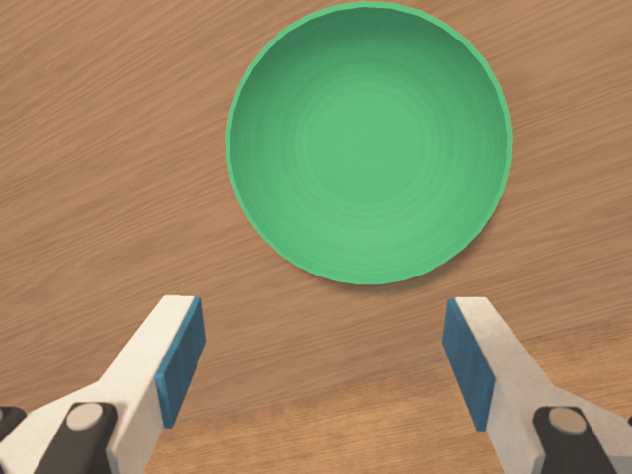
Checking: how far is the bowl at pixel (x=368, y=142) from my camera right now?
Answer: 327 mm
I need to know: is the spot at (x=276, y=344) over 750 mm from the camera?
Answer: no
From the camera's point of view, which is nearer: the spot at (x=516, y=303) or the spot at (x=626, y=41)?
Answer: the spot at (x=626, y=41)
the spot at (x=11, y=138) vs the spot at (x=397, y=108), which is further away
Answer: the spot at (x=11, y=138)
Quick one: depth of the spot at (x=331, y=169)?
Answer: 339 mm
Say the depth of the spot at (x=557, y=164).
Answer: 314 mm
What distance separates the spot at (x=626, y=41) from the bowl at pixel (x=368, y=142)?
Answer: 170 mm
